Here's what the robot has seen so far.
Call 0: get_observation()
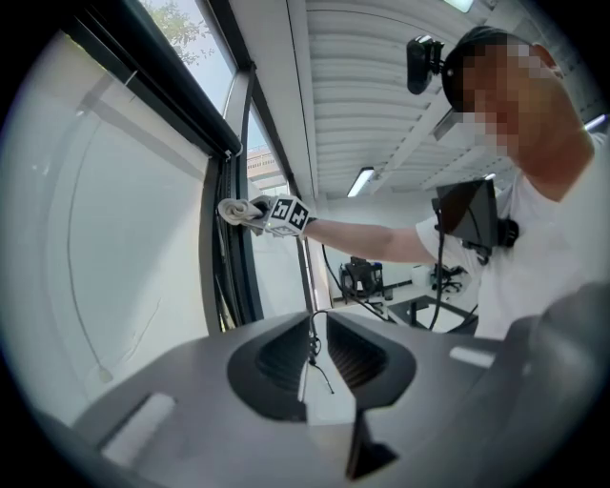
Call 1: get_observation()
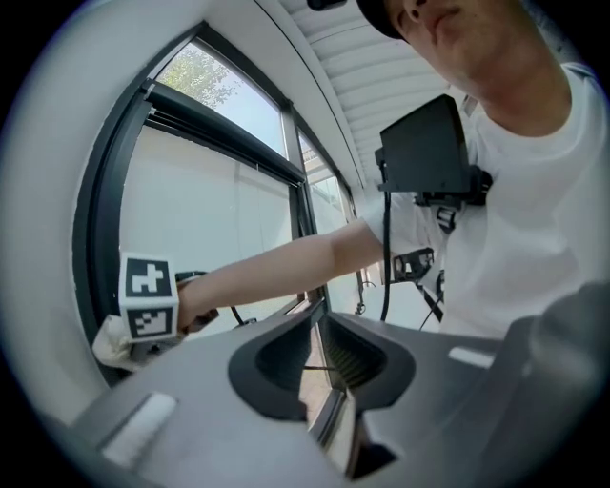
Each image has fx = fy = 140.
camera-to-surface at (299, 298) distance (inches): 30.2
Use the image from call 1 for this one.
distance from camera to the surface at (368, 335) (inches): 2.5
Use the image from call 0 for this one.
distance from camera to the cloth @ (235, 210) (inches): 13.3
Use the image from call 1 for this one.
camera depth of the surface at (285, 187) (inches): 33.1
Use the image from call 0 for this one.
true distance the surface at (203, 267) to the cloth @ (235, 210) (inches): 6.7
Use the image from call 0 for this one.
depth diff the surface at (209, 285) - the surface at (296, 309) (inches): -30.0
